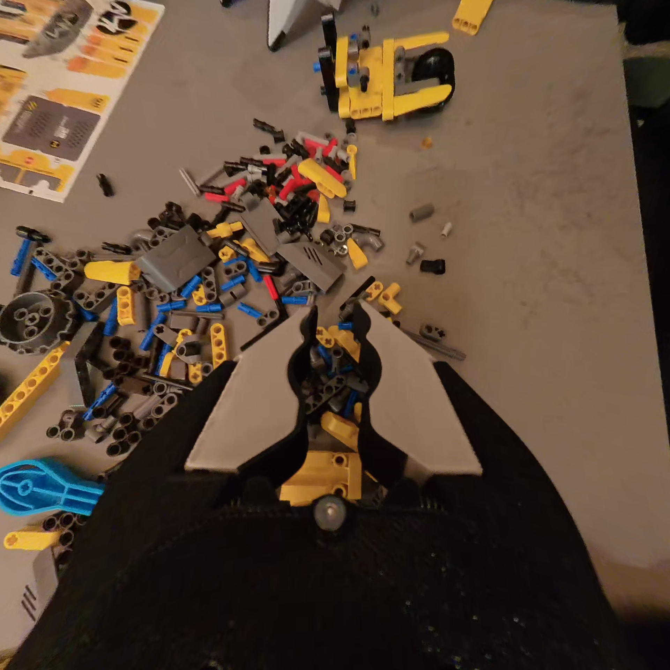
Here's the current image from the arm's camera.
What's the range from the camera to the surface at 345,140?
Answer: It's about 208 mm away.
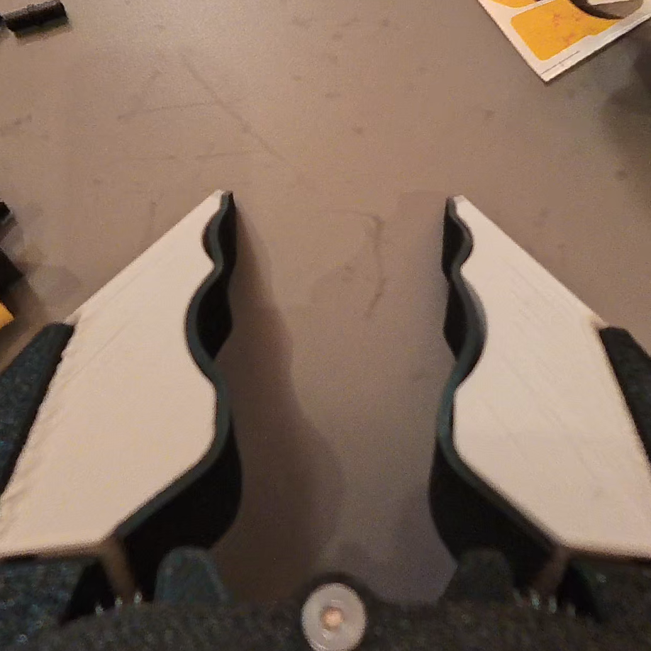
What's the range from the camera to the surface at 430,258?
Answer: It's about 150 mm away.
